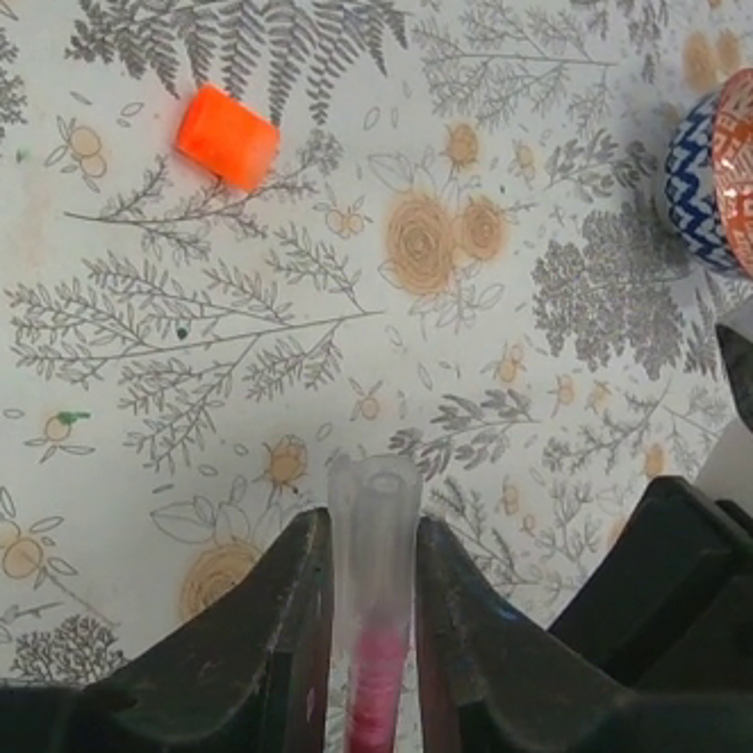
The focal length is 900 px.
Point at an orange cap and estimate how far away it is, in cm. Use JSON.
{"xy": [226, 135], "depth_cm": 30.9}
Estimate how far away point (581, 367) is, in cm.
46.9
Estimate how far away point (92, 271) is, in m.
0.291
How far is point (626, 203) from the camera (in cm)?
49.6
